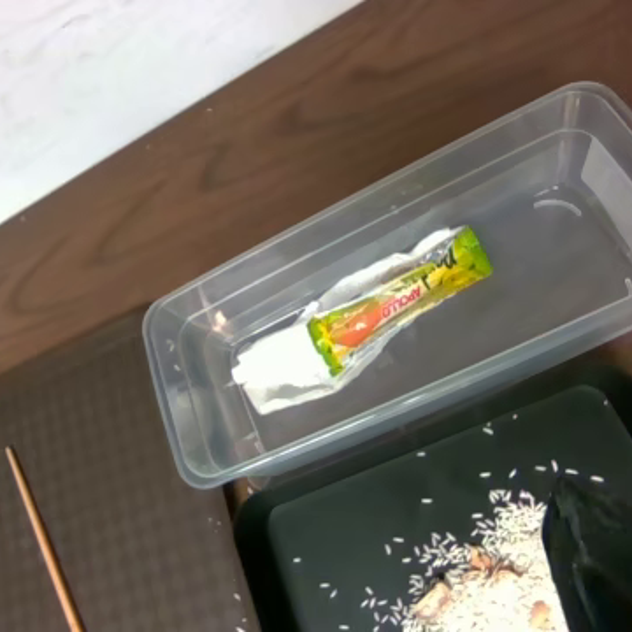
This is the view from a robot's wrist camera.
(1) Along the gripper's axis, how far is the black tray seen at (318, 525) ahead of the jaws, in inches?
Solution: To be level with the black tray seen at (318, 525), the gripper must still advance 9.4 inches.
(2) Is the black tray seen at (318, 525) leftwards compared to the claw? Return a boolean.
Solution: False
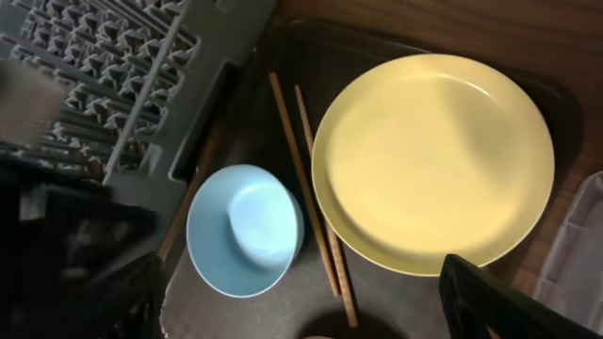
(3) Along the gripper's axis, how far is the yellow plate seen at (434, 161) ahead of the jaws, in inches?
Solution: To be level with the yellow plate seen at (434, 161), the gripper must still advance 7.0 inches.
(4) Is the black tray seen at (318, 53) leftwards compared to the claw? Return a boolean.
Solution: False
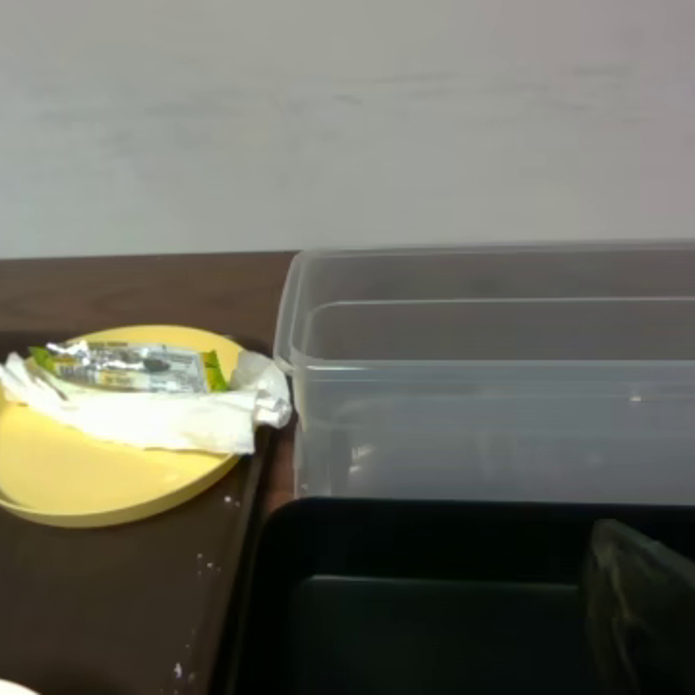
(5) Along the gripper's axis, how far is the yellow plate seen at (68, 481) ahead of the jaws, in inches?
Solution: To be level with the yellow plate seen at (68, 481), the gripper must still advance 8.7 inches.
(6) Is the yellow plate seen at (68, 481) leftwards compared to the claw? Return a boolean.
Solution: True
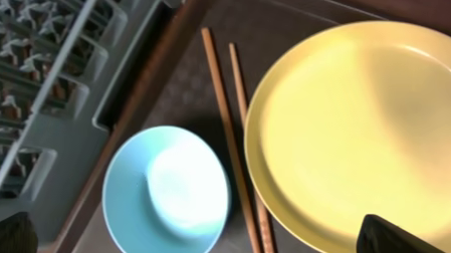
(7) Along the gripper's axis, how far is the yellow plate seen at (382, 131) ahead of the jaws, in inches?
Solution: To be level with the yellow plate seen at (382, 131), the gripper must still advance 6.5 inches.
(8) Is the yellow plate seen at (382, 131) leftwards compared to the claw? Return a boolean.
Solution: False
